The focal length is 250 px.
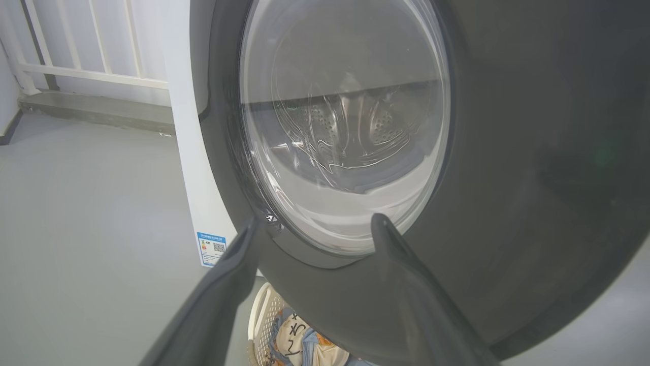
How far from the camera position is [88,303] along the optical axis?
0.52 metres

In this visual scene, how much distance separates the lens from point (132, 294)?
55.8 centimetres

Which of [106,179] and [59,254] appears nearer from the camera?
[59,254]

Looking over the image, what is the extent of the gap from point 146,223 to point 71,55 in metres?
1.22

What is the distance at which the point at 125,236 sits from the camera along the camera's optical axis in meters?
0.70

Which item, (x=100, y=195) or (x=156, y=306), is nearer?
(x=156, y=306)

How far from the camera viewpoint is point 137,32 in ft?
3.74

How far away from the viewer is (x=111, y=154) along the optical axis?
3.528 feet

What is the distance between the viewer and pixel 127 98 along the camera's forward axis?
1.39m

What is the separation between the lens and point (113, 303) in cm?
53.2

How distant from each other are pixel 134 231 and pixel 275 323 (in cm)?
53.3

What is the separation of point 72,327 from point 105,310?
5.9 cm

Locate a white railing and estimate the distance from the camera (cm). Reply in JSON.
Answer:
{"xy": [76, 71], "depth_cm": 125.8}

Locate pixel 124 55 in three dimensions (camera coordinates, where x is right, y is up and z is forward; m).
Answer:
(-1.015, 0.716, 1.199)

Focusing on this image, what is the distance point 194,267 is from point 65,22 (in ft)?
4.84

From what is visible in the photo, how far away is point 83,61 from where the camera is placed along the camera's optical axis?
1223 mm

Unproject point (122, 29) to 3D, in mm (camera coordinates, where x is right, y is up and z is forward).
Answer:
(-975, 808, 1129)

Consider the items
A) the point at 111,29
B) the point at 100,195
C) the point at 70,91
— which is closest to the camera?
the point at 100,195
